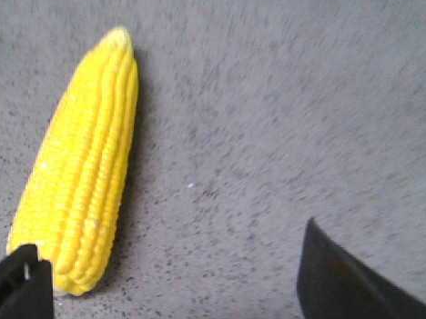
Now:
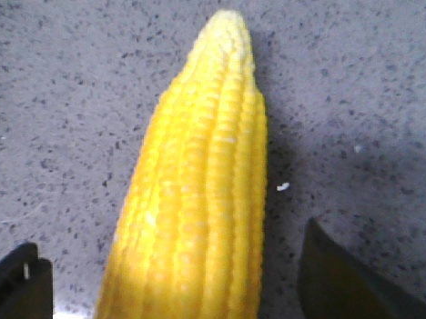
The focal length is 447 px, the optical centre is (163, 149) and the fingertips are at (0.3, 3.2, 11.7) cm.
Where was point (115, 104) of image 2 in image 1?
[56, 83]
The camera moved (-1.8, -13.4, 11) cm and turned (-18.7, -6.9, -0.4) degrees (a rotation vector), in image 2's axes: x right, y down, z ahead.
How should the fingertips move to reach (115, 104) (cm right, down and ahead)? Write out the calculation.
In image 1: (56, 83)
Lens distortion: small
Corrected for the turn = (56, 83) rotated by (18.7, 6.9, 0.4) degrees = (105, -77)
Parallax in y = -77 - 104 = -181 px
Pixels from centre = -77 - 149 = -226 px
Depth = (focal length × move down - pixels from centre × move ahead) / parallax = (447 × (-13.4) - (-226) × 11) / (-181) = (-5989.8 - (-2486)) / (-181) = -3503.8 / (-181) = 19.4 cm
Right of the camera = (x - centre x) × depth / focal length = (115 - 163) × 19.4 / 447 = -2.1 cm
Down from the camera = (y - centre y) × depth / focal length = (104 - 149) × 19.4 / 447 = -2.0 cm
Offset = (right, down, depth) - fingertips = (-2.1, -2.0, 19.4) - (0.3, 3.2, 11.7) = (-2.4, -5.2, 7.7) cm
Between the fingers? no
